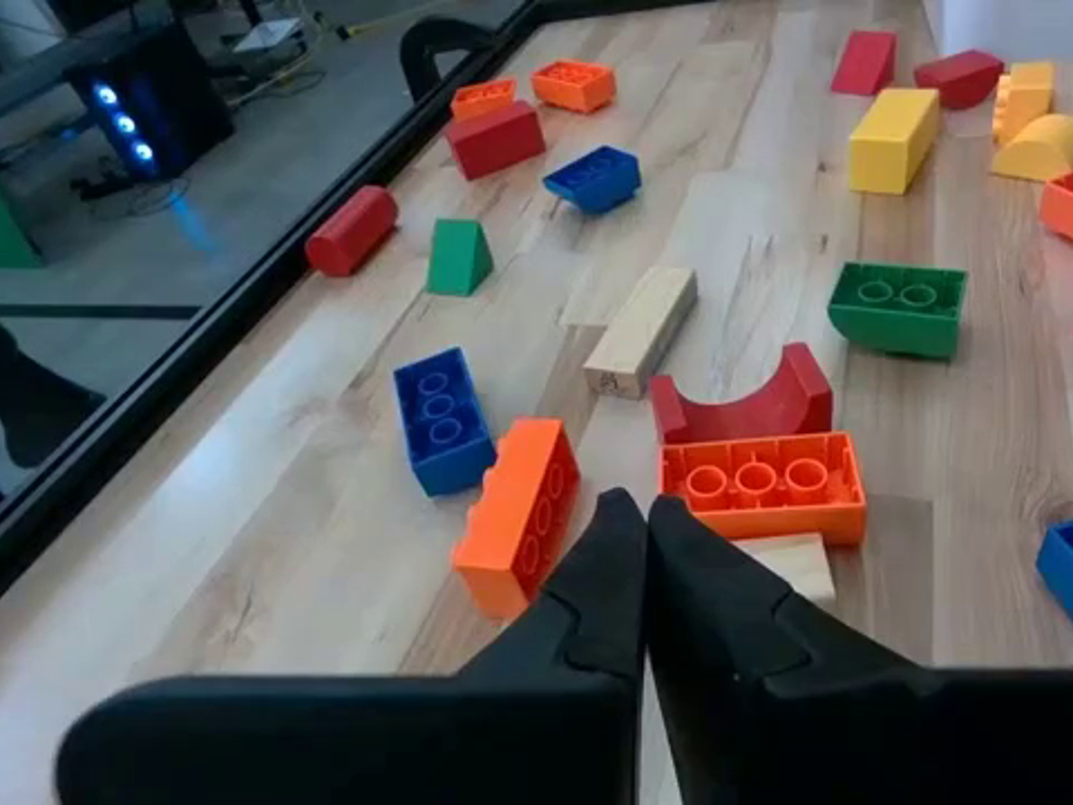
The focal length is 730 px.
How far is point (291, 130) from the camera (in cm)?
334.0
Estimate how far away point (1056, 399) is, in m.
0.26
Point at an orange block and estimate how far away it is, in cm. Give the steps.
Pixel: (521, 513)
Edges: (478, 610), (562, 422)
Span in the image = sqrt((562 - 478)**2 + (610 - 422)**2) = 206 px
Actual span ~ 7.0 cm
Depth = focal length * actual span / span in the image = 730 * 7.0 / 206 = 24.8 cm
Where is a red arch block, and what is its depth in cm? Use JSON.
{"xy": [743, 408], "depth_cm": 27.9}
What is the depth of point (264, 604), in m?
0.27
